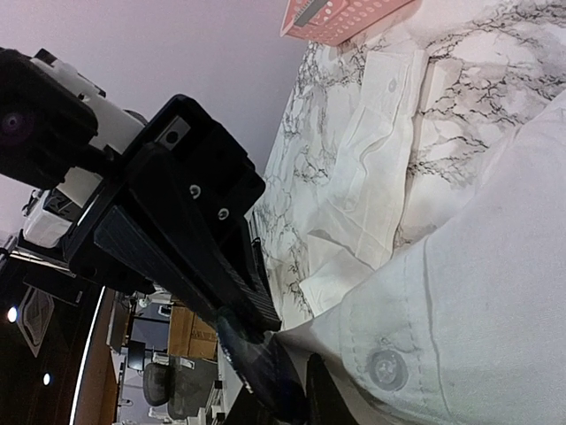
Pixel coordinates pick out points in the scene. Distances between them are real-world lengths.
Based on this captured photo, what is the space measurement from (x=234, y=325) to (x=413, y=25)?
0.289 meters

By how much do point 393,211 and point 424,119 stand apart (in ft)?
0.253

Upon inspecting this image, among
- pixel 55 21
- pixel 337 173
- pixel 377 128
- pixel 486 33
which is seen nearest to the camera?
pixel 486 33

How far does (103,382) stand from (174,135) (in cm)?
516.0

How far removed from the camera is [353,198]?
28.8cm

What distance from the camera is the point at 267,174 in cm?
64.0

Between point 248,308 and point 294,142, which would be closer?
point 248,308

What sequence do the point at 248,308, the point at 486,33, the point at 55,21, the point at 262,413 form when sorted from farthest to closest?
1. the point at 55,21
2. the point at 486,33
3. the point at 248,308
4. the point at 262,413

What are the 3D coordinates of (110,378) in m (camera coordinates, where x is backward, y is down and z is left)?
(-3.678, 2.621, 2.734)

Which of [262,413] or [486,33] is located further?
[486,33]

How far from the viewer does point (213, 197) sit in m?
0.135

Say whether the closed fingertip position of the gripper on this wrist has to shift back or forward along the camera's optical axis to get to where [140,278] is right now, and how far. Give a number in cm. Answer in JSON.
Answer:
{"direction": "forward", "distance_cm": 5.2}

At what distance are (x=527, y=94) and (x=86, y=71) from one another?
0.706 meters

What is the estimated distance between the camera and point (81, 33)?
1.472ft

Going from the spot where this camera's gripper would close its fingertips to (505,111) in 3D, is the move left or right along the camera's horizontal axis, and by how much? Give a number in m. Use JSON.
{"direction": "right", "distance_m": 0.131}

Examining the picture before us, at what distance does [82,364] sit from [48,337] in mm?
745

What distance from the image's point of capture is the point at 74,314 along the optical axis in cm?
384.3

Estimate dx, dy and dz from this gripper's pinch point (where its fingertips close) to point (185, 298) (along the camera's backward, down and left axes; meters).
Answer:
(-0.002, -0.023, 0.035)

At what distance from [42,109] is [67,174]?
0.054 meters

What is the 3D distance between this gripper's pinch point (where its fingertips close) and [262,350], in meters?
0.015

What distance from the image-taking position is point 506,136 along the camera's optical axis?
0.456 feet

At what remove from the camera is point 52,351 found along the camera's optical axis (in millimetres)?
3067

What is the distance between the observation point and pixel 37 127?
72mm

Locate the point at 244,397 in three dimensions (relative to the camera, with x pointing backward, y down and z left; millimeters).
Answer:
(-67, 48, 10)

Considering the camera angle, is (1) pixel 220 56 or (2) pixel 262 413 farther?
(1) pixel 220 56

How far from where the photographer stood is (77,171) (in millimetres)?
118

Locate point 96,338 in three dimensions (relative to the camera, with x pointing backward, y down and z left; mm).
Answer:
(-4050, 2124, 3129)
